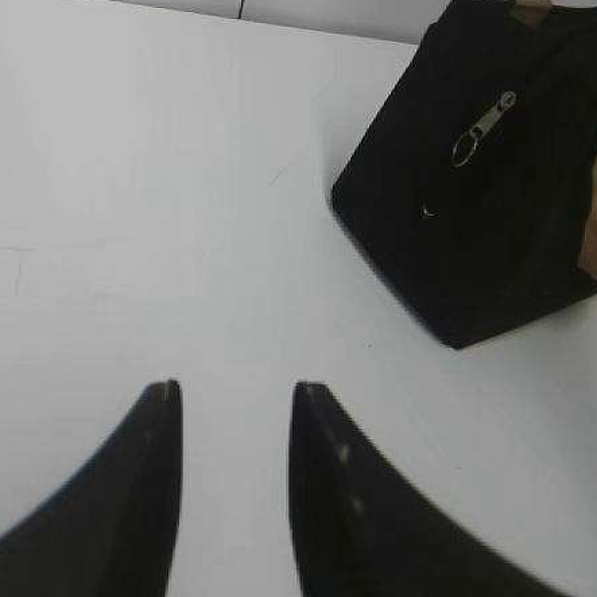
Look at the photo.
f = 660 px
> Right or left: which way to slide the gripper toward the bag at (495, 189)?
Right.
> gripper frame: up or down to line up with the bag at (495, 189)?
Down.
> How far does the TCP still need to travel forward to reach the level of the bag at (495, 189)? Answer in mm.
274 millimetres.
